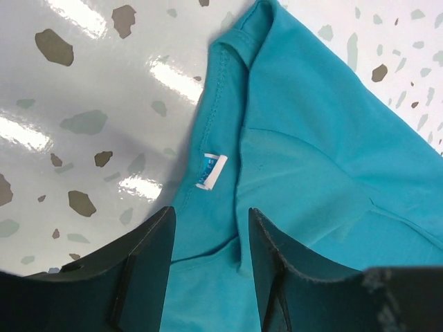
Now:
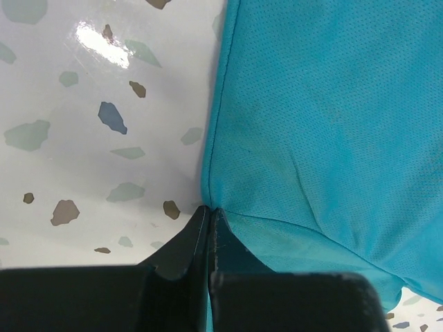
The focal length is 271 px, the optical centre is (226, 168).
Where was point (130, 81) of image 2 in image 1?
[70, 254]
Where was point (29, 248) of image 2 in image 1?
out of view
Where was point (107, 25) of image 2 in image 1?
[56, 229]
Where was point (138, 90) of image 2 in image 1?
[75, 257]
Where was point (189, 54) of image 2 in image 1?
[107, 234]
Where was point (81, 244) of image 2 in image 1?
out of view
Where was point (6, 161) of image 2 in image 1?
out of view
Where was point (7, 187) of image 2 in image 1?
out of view
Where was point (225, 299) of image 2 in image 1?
on the gripper
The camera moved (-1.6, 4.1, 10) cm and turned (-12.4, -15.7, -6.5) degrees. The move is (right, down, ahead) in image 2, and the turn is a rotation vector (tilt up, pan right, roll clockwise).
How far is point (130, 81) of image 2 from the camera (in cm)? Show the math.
Match in image 1: (70, 254)
Lens distortion: small
Corrected for the turn = (70, 254) rotated by (12.4, 15.7, 6.5) degrees = (157, 175)
Disparity in y = 175 - 81 = 94 px
Pixels from centre = 175 - 168 = 7 px
Depth = (focal length · move down - pixels from centre · move ahead) / disparity = (271 · 4.1 - 7 · 10) / 94 = (1111.1 - 70) / 94 = 1041.1 / 94 = 11.1 cm
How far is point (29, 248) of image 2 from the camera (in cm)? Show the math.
Match in image 1: out of view, so can't triangulate
Estimated depth ≈ 15.1 cm
